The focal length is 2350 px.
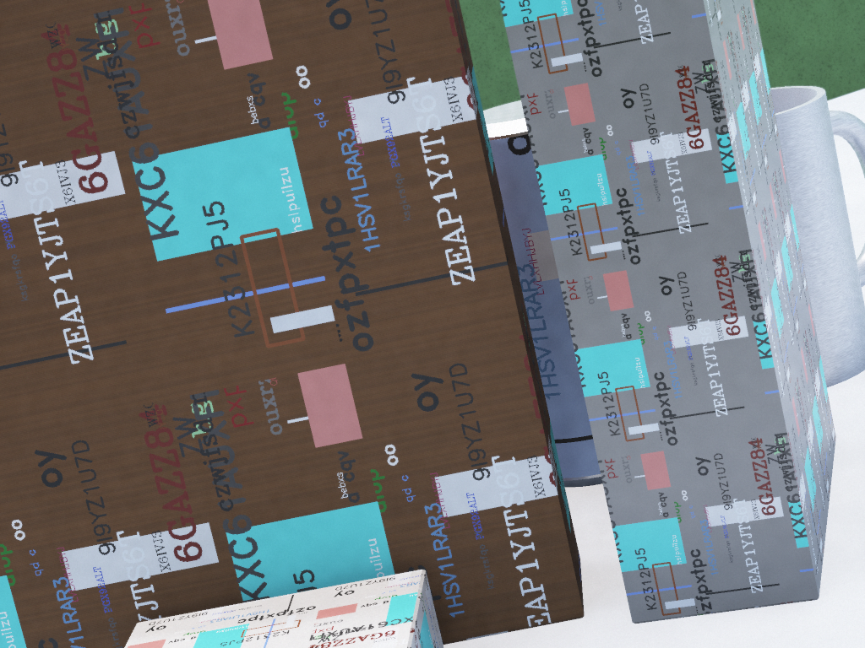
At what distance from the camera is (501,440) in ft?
2.294

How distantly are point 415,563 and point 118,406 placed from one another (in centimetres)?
10.1

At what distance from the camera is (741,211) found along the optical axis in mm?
658

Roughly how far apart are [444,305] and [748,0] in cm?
16.4

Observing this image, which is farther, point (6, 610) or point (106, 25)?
point (6, 610)

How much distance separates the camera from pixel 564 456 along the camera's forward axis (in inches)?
32.76

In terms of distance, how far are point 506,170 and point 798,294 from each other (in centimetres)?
10.9

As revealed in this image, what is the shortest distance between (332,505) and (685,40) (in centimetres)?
17.6

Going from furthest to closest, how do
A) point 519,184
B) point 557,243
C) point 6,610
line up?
point 519,184, point 6,610, point 557,243

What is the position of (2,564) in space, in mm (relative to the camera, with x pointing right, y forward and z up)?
(-130, 714, -73)

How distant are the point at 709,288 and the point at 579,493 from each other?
182 mm

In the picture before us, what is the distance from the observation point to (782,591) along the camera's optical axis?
0.685 m

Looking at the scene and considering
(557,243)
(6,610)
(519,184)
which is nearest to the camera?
(557,243)

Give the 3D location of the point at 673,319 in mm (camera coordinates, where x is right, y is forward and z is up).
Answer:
(69, 670, 1)

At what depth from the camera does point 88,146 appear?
0.683 m

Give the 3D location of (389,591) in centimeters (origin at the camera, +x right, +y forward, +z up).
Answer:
(-1.3, 69.1, -7.9)

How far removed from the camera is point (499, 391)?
2.282 ft

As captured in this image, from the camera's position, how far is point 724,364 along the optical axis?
0.671 m

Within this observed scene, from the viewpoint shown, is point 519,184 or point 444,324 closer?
point 444,324

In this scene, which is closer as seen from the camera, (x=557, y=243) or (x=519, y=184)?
(x=557, y=243)

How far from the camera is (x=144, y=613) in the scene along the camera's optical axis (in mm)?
716

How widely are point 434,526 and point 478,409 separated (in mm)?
39

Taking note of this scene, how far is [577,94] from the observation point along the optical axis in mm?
658
